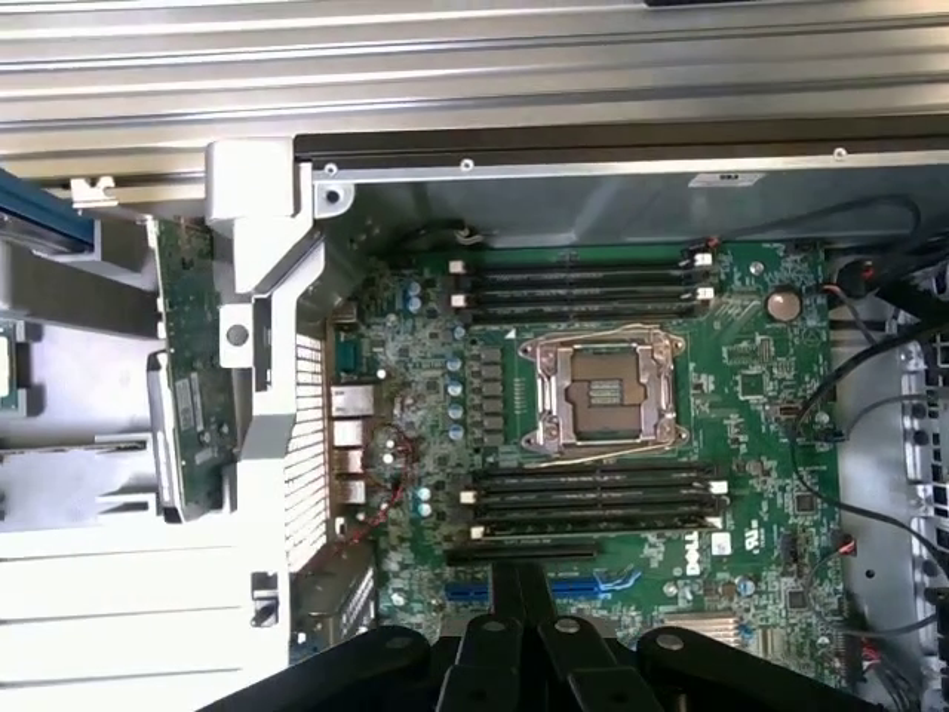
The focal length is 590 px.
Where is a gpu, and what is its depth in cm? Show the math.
Location: (186, 371)
Endpoints: (186, 225), (212, 509)
Size in pixels = √((212 − 186)² + (509 − 225)²) = 285 px
Physical size ≈ 15.7 cm
Depth = focal length × physical size ÷ size in pixels = 590 × 15.7 ÷ 285 = 32.5 cm
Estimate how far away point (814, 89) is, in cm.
39.3
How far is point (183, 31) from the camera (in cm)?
38.5
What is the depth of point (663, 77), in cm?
39.3
